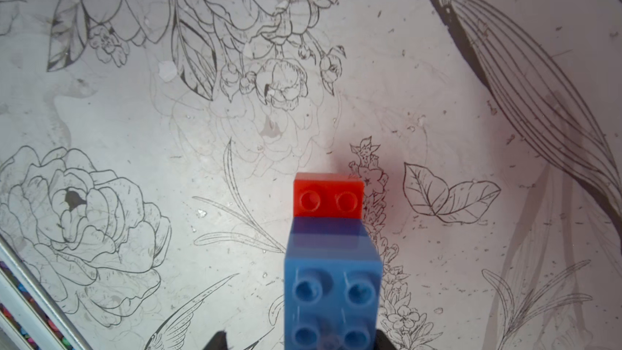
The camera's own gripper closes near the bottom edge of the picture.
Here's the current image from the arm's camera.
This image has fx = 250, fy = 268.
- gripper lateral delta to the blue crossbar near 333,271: 1.0 cm to the right
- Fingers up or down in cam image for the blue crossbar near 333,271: Up
